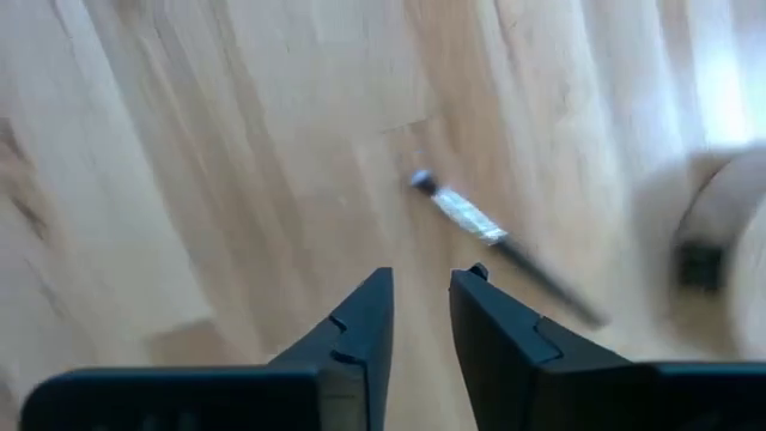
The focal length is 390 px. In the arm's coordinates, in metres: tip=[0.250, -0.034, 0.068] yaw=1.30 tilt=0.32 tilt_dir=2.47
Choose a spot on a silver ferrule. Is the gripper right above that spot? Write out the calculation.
Silver ferrule: pixel (466, 218)
Where the gripper would land: (390, 244)
Gap right in the image ≈ 0.038 m
Gap up in the image ≈ 0.012 m
Image right, in the arm's axes = (cos(yaw), sin(yaw)) = (cos(1.30), sin(1.30)) = (0.267, 0.964)
Image up, in the arm's axes = (-sin(yaw), cos(yaw)) = (-0.964, 0.267)
Move = gap right × image right + gap up × image up = 0.038 × (0.267, 0.964) + 0.012 × (-0.964, 0.267) = (-0.001, 0.040) m
Target = tip + move = (0.250, -0.034) + (-0.001, 0.040) = (0.249, 0.006) m
Distance to move = √((-0.001)² + 0.040²) = 0.040 m
Lined up (within 0.02 m)? 0.040 ≥ 0.02, so no
